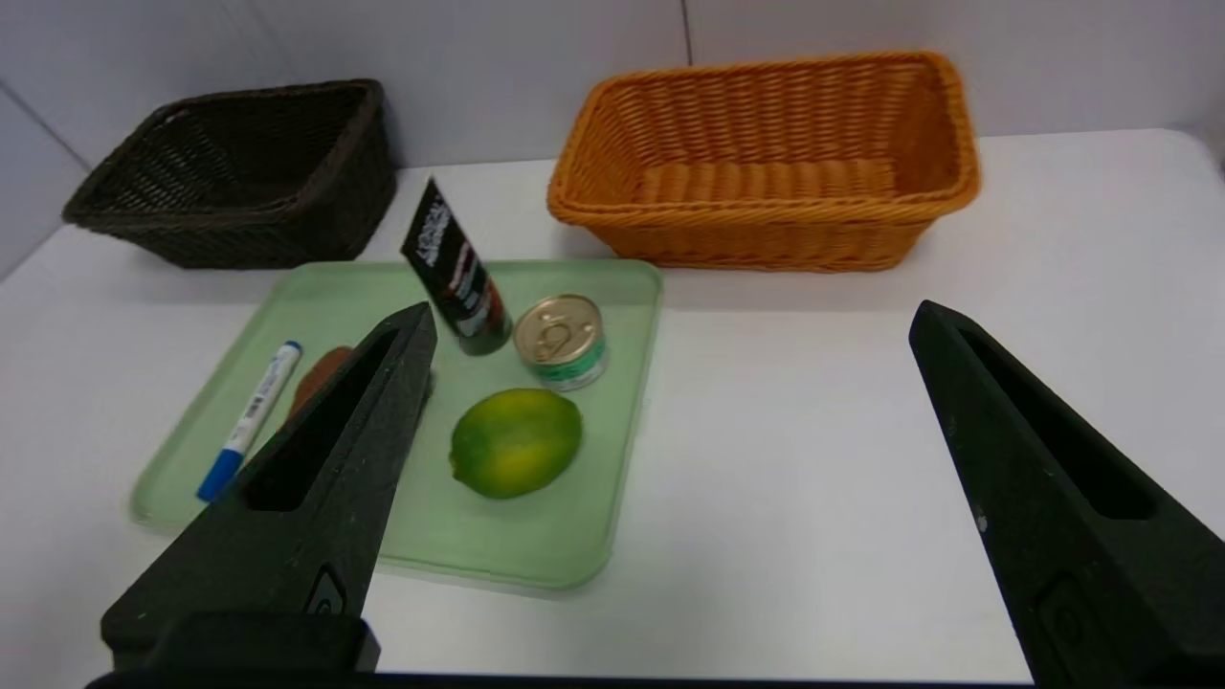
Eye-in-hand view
If the image is rotated 180 degrees, which side of the fruit located at (517, 436) does the orange weave end up on: left or right? Return JSON.
Answer:
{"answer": "left"}
Which edge should a side-to-side scan start from, right or left, if the orange weave is meant to come ahead of the fruit located at (517, 436)? Return JSON.
Answer:
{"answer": "right"}
If the fruit located at (517, 436) gets picked up only if it is not farther from the camera than the orange weave, does the fruit located at (517, 436) get picked up? Return JSON.
Answer:
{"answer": "yes"}
If a slot were cut just big enough for the fruit located at (517, 436) to pass through lying flat, could the orange weave also pass through it? Return JSON.
Answer:
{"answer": "no"}
Would the fruit located at (517, 436) need a longer hook than the orange weave to pull it in to the camera? Return JSON.
Answer:
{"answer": "no"}
